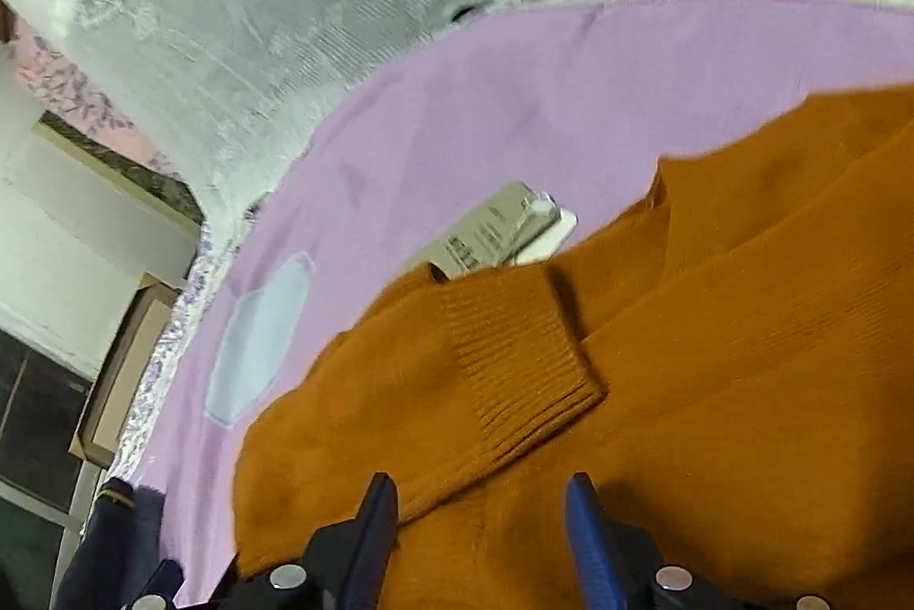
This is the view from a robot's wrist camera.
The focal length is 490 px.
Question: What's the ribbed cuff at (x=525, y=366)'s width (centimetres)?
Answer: roughly 4.1 centimetres

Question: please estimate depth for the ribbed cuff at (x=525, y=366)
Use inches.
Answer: I'd estimate 6.4 inches.

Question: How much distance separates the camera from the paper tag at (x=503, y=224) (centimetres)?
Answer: 23.6 centimetres or so.

